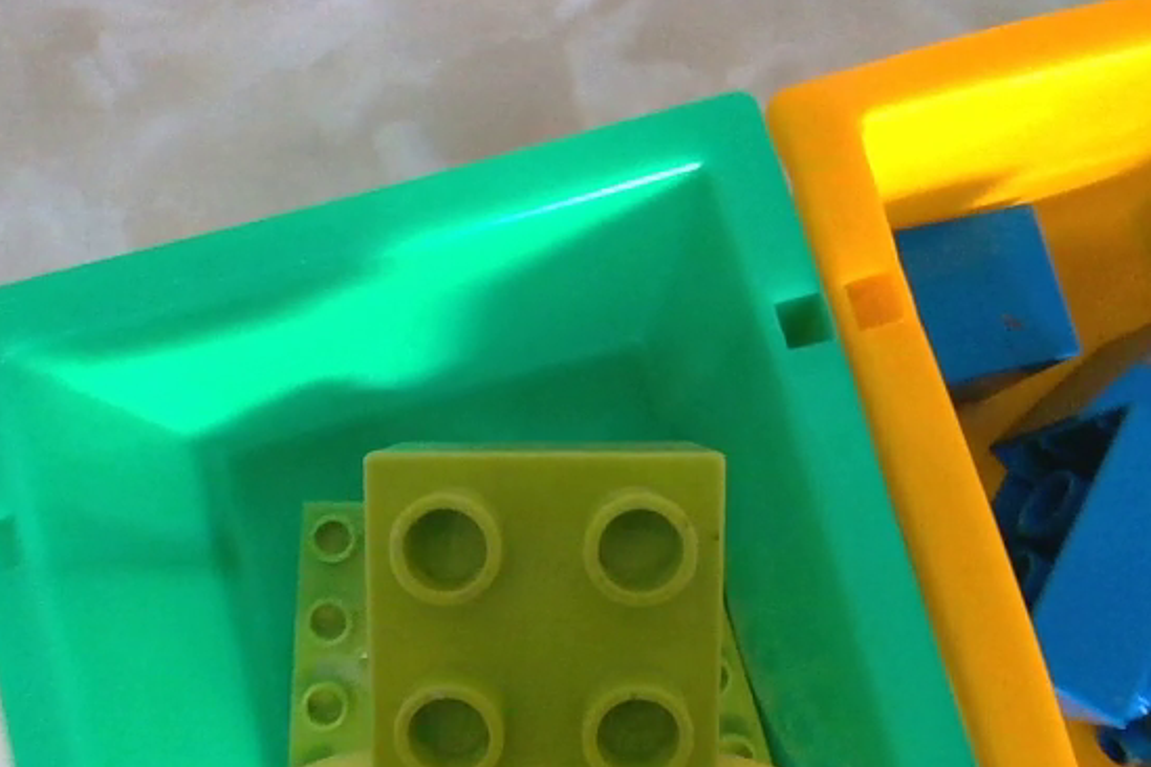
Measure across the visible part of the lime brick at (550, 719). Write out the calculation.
Real span ≈ 3.1 cm
Endpoints: (376, 719), (715, 719)
Apparent span = 715 - 376 = 339 px
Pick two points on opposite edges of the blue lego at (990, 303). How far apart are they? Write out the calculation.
Real span ≈ 3.3 cm
Endpoints: (961, 218), (1016, 379)
Apparent span = sqrt((1016 - 961)^2 + (379 - 218)^2) = 170 px
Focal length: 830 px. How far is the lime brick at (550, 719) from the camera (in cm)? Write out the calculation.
Depth = focal length * real span / apparent span = 830 * 3.1 / 339 = 7.6 cm
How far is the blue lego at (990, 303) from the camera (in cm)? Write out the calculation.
Depth = focal length * real span / apparent span = 830 * 3.3 / 170 = 16.1 cm
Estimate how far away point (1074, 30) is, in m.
0.114
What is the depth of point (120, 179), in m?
0.196
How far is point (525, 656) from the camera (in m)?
0.075
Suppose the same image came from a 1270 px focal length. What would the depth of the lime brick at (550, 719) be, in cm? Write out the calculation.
Depth = focal length * real span / apparent span = 1270 * 3.1 / 339 = 11.6 cm
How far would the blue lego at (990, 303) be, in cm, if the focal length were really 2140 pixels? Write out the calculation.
Depth = focal length * real span / apparent span = 2140 * 3.3 / 170 = 41.5 cm
